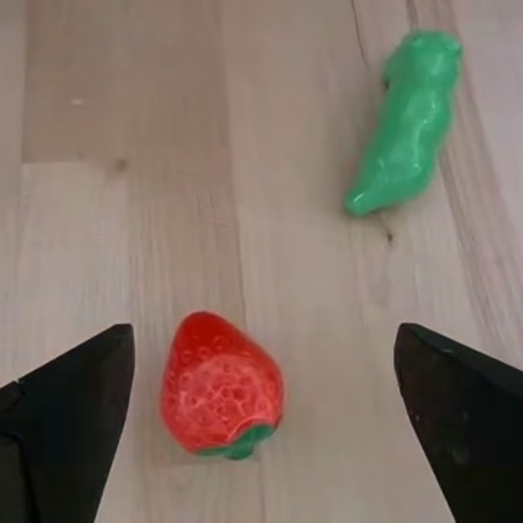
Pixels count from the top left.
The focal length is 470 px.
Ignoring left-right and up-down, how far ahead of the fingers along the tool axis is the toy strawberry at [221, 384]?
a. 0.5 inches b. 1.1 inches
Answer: b
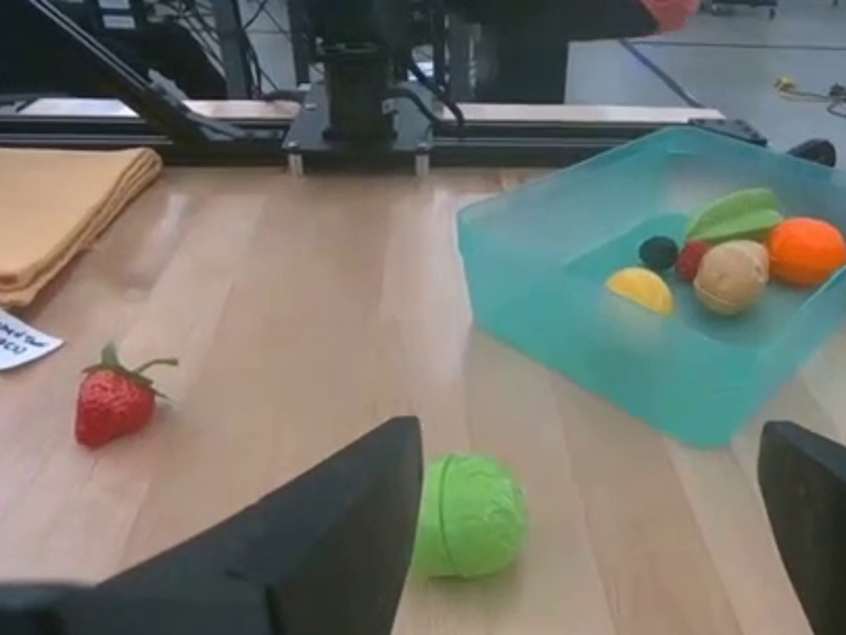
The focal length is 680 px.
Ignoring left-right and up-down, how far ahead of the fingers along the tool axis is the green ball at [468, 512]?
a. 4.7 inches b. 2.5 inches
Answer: a
